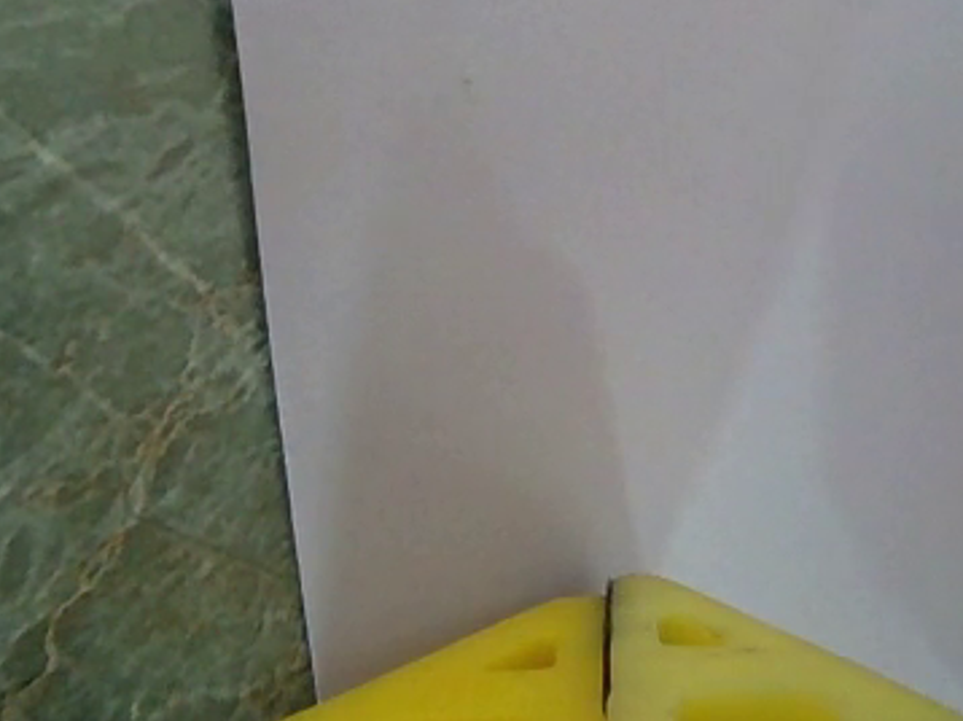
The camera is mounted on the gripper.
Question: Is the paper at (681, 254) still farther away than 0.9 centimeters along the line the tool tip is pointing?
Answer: Yes

